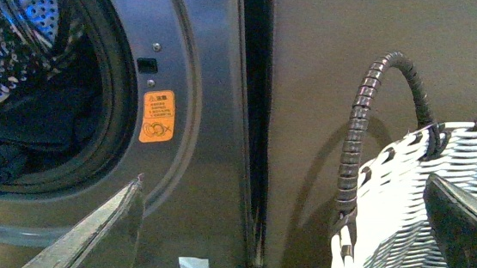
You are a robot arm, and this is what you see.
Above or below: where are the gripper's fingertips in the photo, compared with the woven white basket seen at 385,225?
above
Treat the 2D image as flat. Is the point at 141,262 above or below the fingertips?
below
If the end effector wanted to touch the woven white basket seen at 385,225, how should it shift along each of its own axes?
11.8cm right, 18.0cm down and 14.2cm forward
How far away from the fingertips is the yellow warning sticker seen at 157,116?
26.4cm
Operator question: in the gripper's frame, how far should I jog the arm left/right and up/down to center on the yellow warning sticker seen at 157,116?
9.9cm left and 10.9cm down
